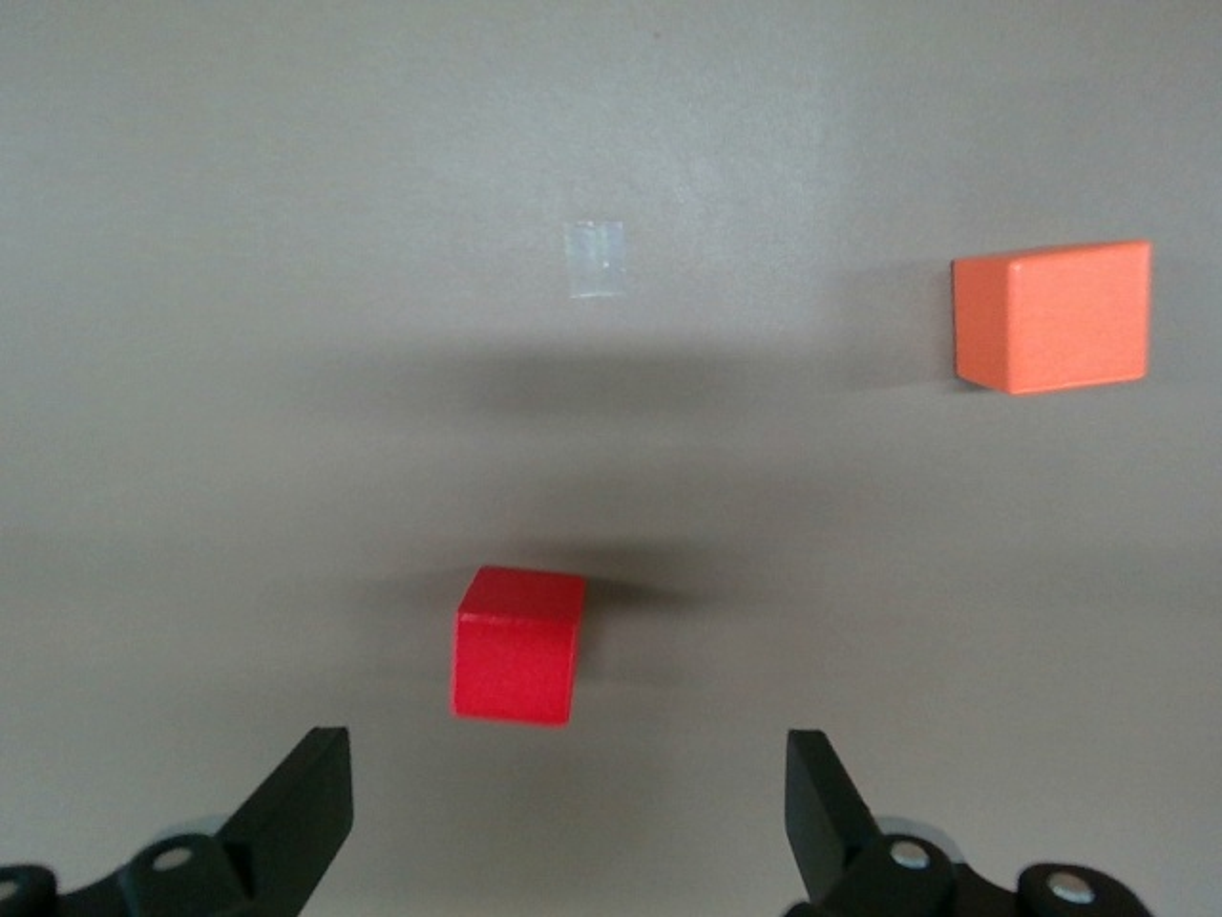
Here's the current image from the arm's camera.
1. Before I do anything, I need to know how wide the small matte deep red cube is. I need it in inches. Digits only.
2.0
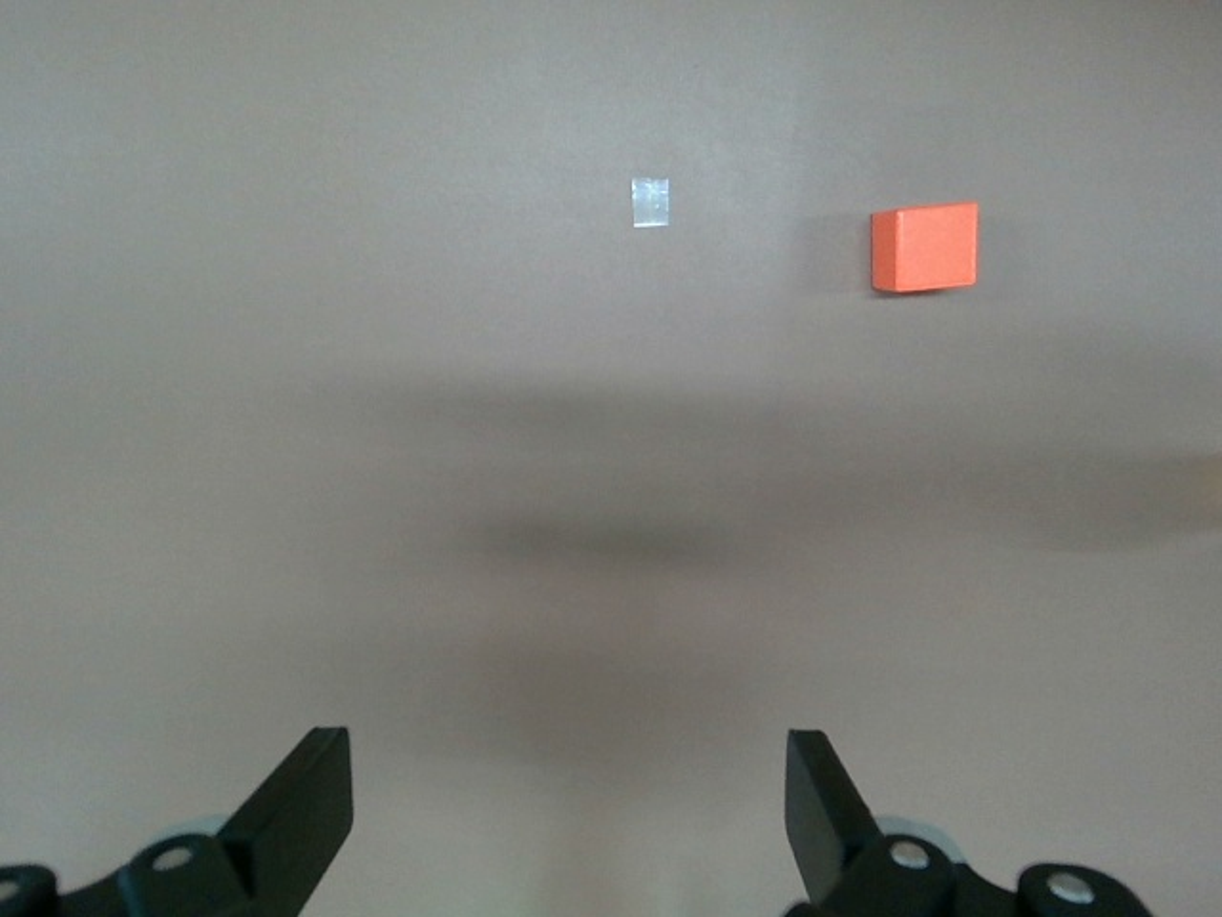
2. Before I do anything, I need to know how wide the orange-red cube is. I need it in inches. Digits only.
2.5
